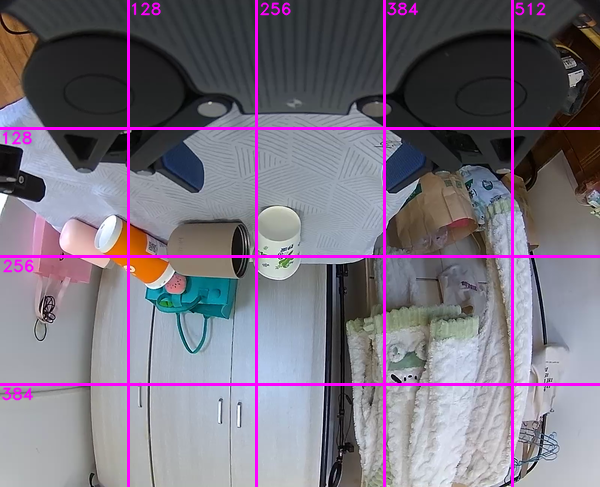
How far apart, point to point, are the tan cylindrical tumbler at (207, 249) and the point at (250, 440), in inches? 33.2
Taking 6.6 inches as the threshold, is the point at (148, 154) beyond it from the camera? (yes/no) no
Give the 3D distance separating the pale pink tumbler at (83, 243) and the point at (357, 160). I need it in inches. 17.5
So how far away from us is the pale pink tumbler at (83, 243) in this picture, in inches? 14.8
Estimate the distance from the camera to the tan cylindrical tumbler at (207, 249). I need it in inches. 13.6
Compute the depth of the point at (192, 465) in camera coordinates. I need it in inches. 31.7
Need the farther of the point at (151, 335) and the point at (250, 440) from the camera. point at (151, 335)
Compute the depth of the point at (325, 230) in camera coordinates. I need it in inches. 15.5
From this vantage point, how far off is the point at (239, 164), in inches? 10.2
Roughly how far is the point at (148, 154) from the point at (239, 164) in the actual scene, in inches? 7.6
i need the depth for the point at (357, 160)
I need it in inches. 9.7
